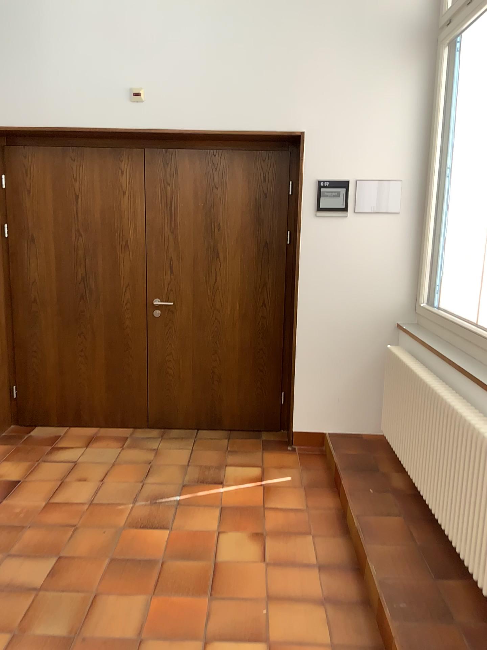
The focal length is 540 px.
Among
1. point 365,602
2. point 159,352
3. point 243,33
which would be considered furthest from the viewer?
point 159,352

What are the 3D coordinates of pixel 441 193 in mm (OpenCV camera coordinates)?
(1331, -835, 3617)

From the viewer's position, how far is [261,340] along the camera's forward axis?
4.11 metres

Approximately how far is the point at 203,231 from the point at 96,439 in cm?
171

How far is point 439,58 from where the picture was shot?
3482 millimetres

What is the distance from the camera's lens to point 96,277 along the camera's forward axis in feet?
13.3

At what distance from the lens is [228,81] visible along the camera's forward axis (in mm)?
3539

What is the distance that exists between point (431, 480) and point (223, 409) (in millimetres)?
1917

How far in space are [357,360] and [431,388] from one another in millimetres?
1208

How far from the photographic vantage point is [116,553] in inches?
103

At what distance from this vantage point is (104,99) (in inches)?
141

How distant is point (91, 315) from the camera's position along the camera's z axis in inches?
161

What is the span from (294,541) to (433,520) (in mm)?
707

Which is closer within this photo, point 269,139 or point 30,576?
point 30,576

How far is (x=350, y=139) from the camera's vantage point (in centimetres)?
358

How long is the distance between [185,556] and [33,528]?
2.73ft

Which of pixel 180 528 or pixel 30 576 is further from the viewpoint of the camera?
pixel 180 528

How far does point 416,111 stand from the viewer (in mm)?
3543

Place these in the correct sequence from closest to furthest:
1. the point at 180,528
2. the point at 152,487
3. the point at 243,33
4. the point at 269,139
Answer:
the point at 180,528, the point at 152,487, the point at 243,33, the point at 269,139

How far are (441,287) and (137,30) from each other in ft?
8.68

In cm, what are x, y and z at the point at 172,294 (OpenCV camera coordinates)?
(-53, -18, 406)

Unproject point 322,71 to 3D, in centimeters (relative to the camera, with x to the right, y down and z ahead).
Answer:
(52, -160, 351)

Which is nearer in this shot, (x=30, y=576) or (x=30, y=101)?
(x=30, y=576)
